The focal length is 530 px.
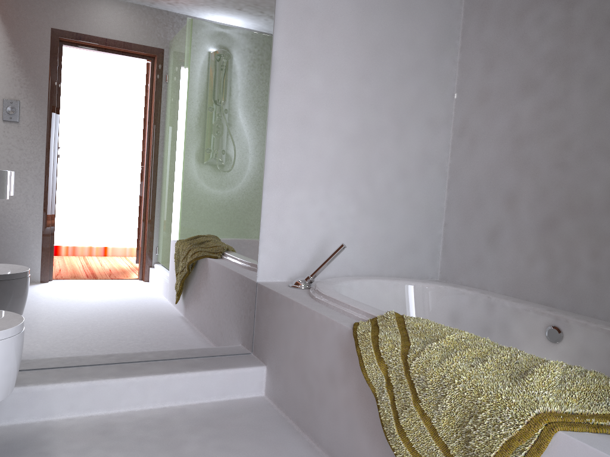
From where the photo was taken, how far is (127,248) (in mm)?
2077

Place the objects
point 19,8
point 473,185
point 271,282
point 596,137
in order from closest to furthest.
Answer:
point 19,8, point 596,137, point 271,282, point 473,185

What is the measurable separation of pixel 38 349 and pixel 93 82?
102cm

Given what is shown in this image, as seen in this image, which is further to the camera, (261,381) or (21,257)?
(261,381)

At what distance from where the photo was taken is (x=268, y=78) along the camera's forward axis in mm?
2277

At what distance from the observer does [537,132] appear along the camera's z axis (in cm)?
230

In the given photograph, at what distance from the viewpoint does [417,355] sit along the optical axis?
132 centimetres

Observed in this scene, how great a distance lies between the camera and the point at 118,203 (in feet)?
6.73

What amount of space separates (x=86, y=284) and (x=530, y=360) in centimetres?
158

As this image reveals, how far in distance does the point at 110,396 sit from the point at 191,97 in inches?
47.0

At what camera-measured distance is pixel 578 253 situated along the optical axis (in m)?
2.11

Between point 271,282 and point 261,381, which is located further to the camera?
point 271,282

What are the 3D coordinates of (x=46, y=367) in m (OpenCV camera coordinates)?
(-0.97, 0.52, 1.99)

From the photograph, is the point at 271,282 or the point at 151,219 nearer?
the point at 151,219

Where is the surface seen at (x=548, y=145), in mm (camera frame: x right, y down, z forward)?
(1038, -353, 2247)

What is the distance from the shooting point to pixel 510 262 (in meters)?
2.41

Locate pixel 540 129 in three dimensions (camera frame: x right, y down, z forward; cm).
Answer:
(102, -43, 229)

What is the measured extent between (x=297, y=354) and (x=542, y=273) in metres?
1.11

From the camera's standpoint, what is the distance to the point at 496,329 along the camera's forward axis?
7.24 feet

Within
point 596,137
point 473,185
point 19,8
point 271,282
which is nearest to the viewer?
point 19,8

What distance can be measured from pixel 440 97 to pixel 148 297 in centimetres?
174

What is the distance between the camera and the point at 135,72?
6.67 feet

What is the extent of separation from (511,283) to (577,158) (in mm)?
618
